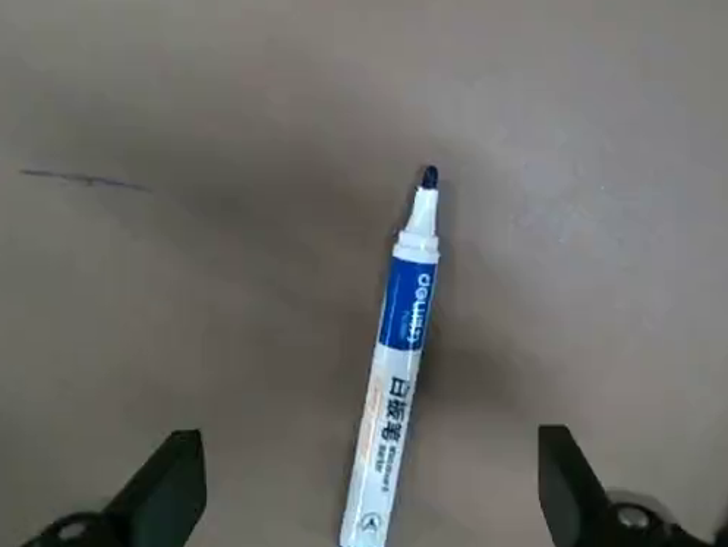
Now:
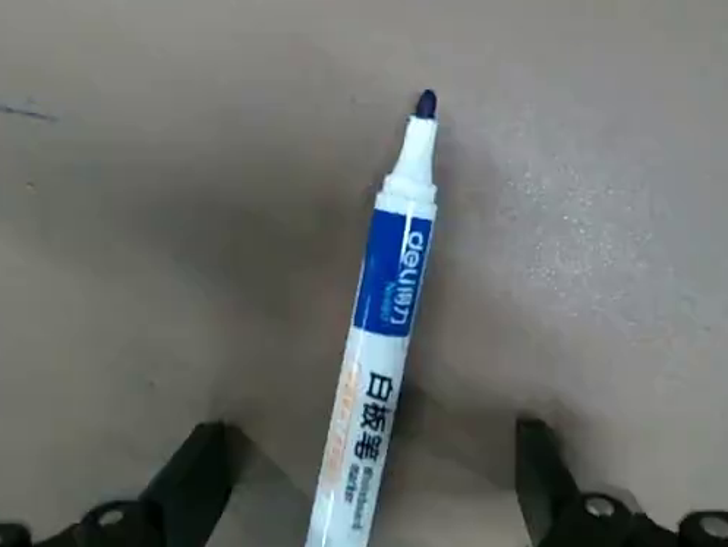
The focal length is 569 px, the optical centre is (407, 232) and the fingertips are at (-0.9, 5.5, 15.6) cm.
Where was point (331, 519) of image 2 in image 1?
[365, 484]
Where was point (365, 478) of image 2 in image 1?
[390, 454]
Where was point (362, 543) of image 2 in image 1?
[390, 499]
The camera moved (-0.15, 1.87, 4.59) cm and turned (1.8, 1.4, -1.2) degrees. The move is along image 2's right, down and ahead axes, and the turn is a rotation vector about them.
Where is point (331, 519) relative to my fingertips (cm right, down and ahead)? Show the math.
Match in image 1: (365, 484)
Lens distortion: small
Without the rotation = (365, 484) rotated by (-1.8, -1.4, 1.2) degrees = (345, 505)
Disparity in x = 345 - 331 = 14 px
Pixels from centre = 345 - 407 = -62 px
Depth = (focal length * move right - pixels from centre * move ahead) / disparity = (569 * (-0.15) - (-62) * 4.59) / 14 = (-85.35 - (-284.58)) / 14 = 199.23 / 14 = 14.2 cm
Right of the camera = (x - centre x) * depth / focal length = (331 - 407) * 14.2 / 569 = -1.9 cm
Down from the camera = (y - centre y) * depth / focal length = (519 - 232) * 14.2 / 569 = 7.2 cm
From the fingertips = (right, down, depth) - fingertips = (-1.9, 7.2, 14.2) - (-0.9, 5.5, 15.6) = (-1.0, 1.7, -1.4) cm
Between the fingers? maybe
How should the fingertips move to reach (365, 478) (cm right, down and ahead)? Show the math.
Match in image 1: (390, 454)
Lens distortion: small
Without the rotation = (390, 454) rotated by (-1.8, -1.4, 1.2) degrees = (371, 475)
Disparity in x = 371 - 365 = 6 px, too small to triangulate
Depth by eye ≈ 13.6 cm
Right of the camera = (x - centre x) * depth / focal length = (365 - 407) * 13.6 / 569 = -1.0 cm
Down from the camera = (y - centre y) * depth / focal length = (478 - 232) * 13.6 / 569 = 5.9 cm
From the fingertips = (right, down, depth) - fingertips = (-1.0, 5.9, 13.6) - (-0.9, 5.5, 15.6) = (-0.1, 0.4, -2.0) cm
Between the fingers? yes
